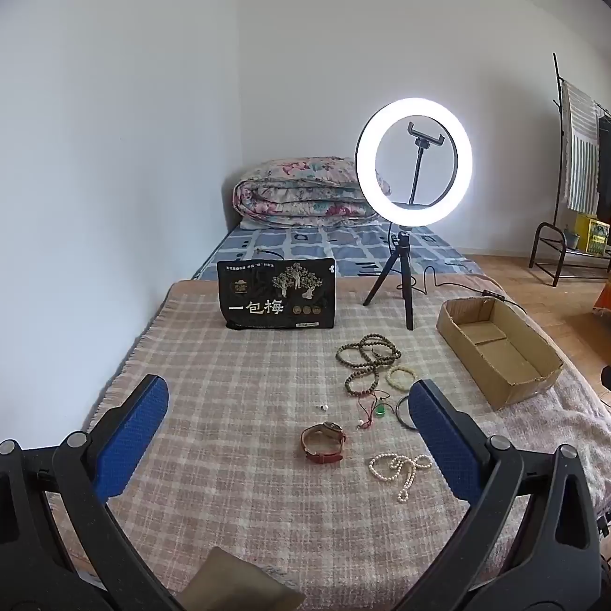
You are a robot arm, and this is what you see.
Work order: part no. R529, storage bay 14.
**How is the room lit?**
Brightly, with a glowing ring light

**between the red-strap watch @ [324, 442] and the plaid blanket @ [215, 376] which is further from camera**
The plaid blanket.

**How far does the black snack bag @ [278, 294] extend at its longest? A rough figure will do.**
9 inches.

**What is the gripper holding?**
The gripper isn't holding anything.

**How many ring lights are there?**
There is one ring light.

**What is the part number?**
R529

